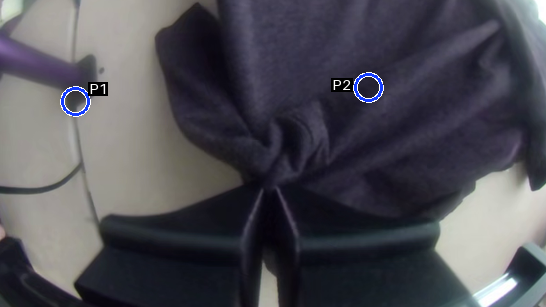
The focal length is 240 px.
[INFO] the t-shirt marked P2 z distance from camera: 14.5 centimeters
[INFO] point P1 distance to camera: 17.8 centimeters
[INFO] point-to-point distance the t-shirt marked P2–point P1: 26.7 centimeters
